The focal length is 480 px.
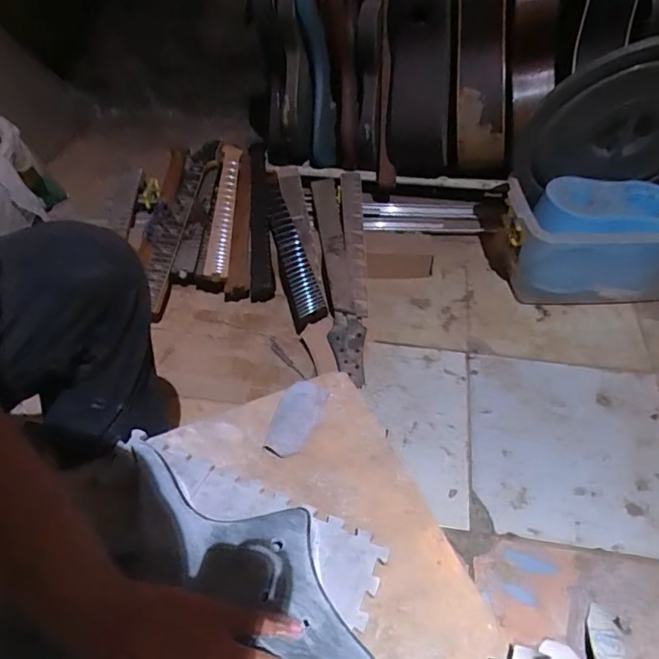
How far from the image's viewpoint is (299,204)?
136.8 cm

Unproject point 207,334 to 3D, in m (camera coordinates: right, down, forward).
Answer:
(-0.290, 0.012, 1.144)

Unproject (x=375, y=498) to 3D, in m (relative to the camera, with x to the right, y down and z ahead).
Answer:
(0.047, 0.173, 0.494)

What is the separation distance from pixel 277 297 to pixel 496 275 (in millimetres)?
569

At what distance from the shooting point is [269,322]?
3.792ft

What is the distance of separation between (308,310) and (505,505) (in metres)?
0.571

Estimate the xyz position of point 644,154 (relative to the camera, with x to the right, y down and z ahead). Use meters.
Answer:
(0.688, -0.382, 1.050)

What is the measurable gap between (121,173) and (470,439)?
4.420 ft

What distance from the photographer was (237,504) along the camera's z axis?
48.4 cm

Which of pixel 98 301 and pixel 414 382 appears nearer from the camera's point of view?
pixel 98 301

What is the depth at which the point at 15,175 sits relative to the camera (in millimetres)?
1165

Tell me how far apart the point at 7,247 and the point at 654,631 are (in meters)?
1.013

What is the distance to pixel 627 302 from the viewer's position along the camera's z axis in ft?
3.749

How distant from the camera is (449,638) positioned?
41.7cm

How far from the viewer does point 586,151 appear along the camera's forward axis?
1.048m

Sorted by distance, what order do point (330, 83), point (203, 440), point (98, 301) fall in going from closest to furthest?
point (98, 301) → point (203, 440) → point (330, 83)

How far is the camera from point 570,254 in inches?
41.35

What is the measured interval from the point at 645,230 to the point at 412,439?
2.179ft

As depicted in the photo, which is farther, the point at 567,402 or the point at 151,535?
the point at 567,402

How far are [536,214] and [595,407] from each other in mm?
463

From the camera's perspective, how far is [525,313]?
1.166 m

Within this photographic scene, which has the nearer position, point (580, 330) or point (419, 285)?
point (580, 330)

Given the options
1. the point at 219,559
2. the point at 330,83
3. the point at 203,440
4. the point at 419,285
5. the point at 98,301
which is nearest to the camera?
the point at 219,559
